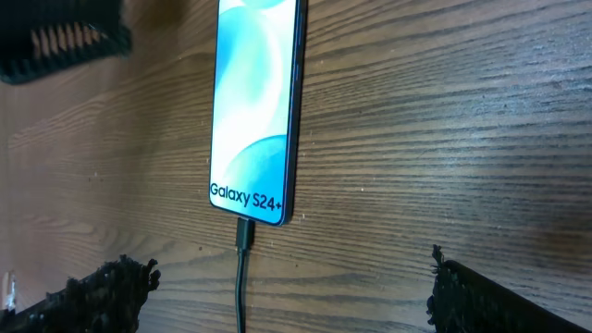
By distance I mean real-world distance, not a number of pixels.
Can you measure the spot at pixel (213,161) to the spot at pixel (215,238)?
63 millimetres

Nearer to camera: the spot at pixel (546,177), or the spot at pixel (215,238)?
The spot at pixel (546,177)

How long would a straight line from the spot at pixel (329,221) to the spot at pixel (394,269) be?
44 millimetres

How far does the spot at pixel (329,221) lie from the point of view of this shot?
178 millimetres

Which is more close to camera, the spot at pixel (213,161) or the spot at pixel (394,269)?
The spot at pixel (394,269)

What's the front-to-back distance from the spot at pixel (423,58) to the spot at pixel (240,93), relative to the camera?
63 millimetres

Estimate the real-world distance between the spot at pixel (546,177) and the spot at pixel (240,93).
172 millimetres

